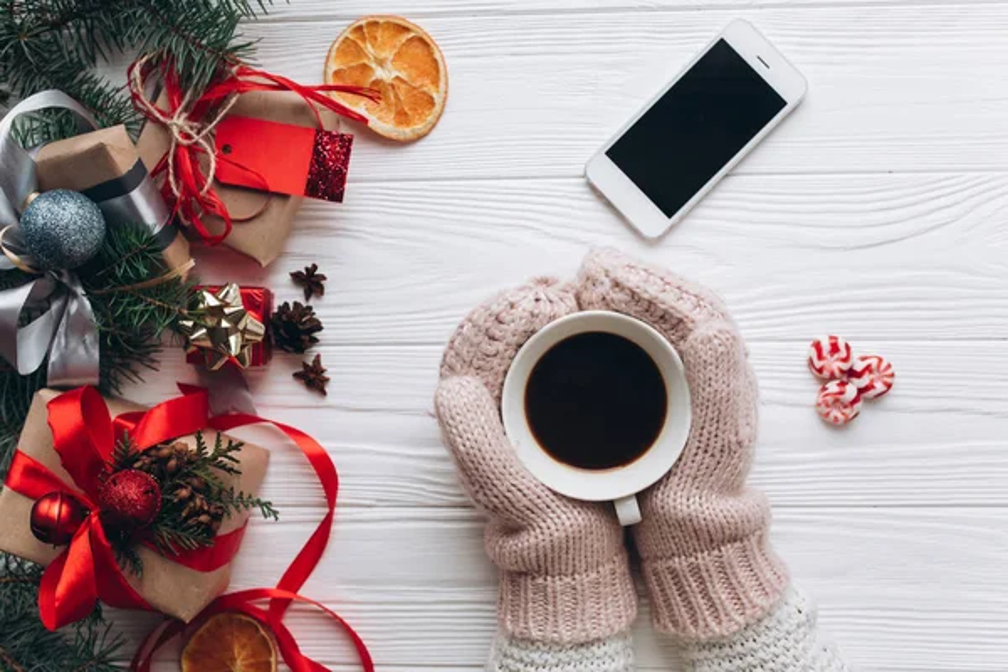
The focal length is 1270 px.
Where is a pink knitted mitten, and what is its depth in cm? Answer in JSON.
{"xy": [709, 469], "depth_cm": 66.4}
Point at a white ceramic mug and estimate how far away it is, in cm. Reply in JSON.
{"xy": [600, 477], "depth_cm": 66.9}
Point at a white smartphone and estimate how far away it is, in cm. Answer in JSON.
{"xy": [696, 128], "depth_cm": 70.0}
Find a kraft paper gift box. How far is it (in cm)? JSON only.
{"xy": [247, 202], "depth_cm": 69.0}
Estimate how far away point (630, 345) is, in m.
0.670
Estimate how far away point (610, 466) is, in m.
0.674
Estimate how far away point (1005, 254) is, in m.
0.703
